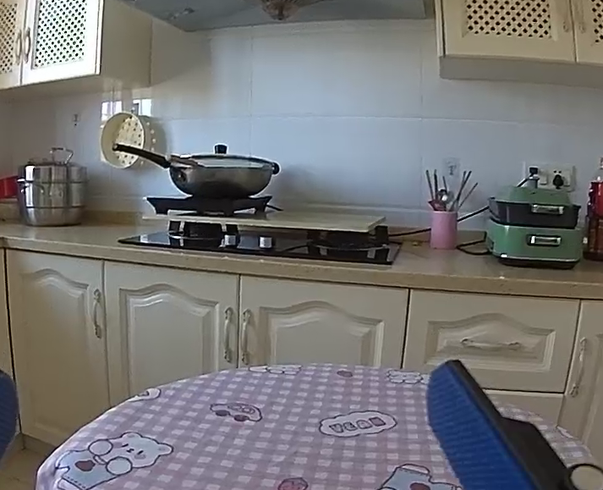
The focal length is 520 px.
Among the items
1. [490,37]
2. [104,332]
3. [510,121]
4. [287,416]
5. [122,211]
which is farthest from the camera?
[122,211]

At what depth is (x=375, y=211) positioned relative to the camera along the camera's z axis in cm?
174.0

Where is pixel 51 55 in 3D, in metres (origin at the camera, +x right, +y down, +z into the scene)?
(-0.908, -0.705, 1.672)

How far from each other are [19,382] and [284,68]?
1.438 meters

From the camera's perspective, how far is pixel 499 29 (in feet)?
4.196

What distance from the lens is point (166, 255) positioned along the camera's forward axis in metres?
1.319

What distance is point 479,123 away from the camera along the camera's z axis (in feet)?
5.318

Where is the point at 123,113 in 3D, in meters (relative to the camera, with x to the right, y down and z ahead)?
(-0.699, -0.522, 1.934)

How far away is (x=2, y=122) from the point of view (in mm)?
2045

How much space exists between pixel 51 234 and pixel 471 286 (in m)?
1.280

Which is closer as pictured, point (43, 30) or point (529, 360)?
point (529, 360)

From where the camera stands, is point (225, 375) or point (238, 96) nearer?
point (225, 375)

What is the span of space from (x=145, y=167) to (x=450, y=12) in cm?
126.9

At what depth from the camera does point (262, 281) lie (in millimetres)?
1260

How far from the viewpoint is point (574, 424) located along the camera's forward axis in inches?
42.93

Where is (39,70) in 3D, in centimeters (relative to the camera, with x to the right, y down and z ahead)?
(-96.5, -65.6, 169.2)

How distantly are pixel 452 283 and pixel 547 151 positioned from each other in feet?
2.462

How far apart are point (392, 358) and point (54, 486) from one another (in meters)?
0.895

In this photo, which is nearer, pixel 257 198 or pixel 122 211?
pixel 257 198

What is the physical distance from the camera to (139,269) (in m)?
1.352

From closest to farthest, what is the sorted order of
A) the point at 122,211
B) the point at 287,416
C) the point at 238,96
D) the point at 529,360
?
the point at 287,416 < the point at 529,360 < the point at 238,96 < the point at 122,211

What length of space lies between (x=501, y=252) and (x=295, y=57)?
3.256 feet

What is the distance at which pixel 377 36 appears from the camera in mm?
1680
